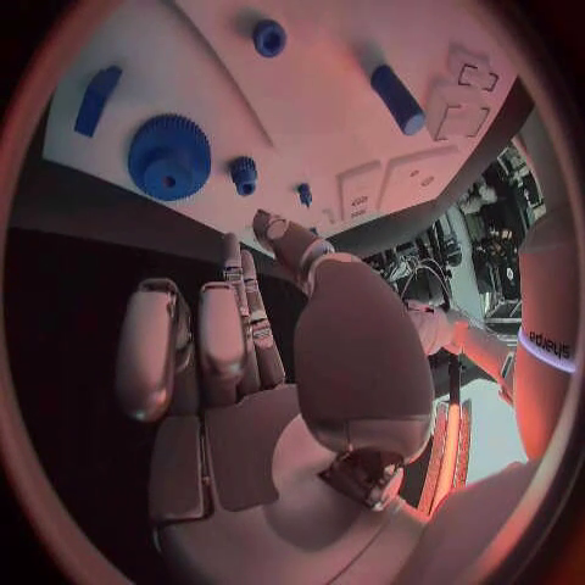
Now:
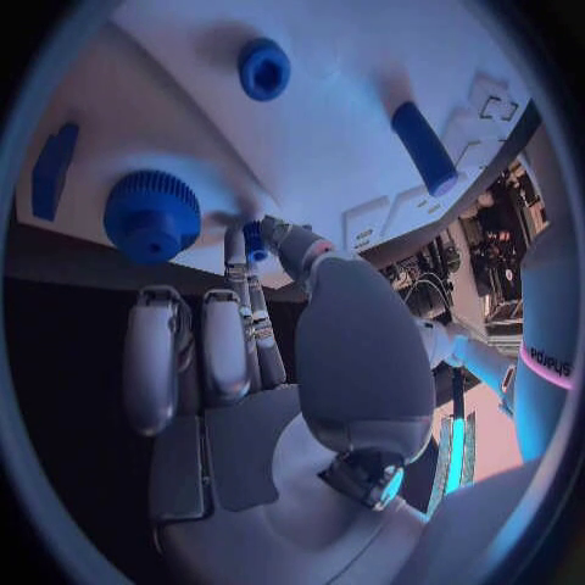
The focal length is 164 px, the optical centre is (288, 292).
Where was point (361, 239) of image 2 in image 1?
[357, 206]
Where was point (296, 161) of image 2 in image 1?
[294, 114]
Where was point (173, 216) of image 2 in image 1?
[189, 154]
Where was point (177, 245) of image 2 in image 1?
[190, 180]
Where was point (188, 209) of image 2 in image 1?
[201, 150]
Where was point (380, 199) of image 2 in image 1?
[373, 163]
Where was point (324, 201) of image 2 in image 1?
[320, 159]
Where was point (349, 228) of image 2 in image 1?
[344, 190]
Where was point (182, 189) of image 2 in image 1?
[198, 132]
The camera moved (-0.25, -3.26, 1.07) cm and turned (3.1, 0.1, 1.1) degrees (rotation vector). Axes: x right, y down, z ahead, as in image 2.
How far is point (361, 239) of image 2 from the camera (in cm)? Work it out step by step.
In image 1: (357, 206)
Lens distortion: too large to triangulate
Depth by eye ≈ 21.3 cm
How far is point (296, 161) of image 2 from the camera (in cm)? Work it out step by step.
In image 1: (294, 114)
Lens distortion: too large to triangulate
Depth by eye ≈ 8.0 cm
